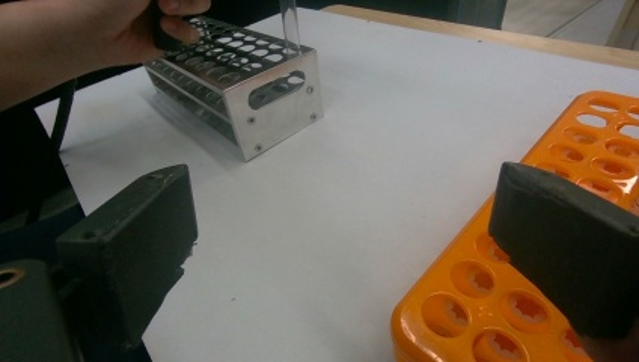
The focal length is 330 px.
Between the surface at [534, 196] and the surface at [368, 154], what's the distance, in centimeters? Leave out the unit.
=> 22
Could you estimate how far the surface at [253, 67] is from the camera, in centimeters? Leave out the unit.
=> 30
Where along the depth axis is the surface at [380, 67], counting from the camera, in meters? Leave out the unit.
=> 0.43
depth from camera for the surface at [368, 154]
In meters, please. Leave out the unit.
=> 0.30
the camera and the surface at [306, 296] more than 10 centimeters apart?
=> yes
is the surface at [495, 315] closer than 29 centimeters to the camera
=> yes
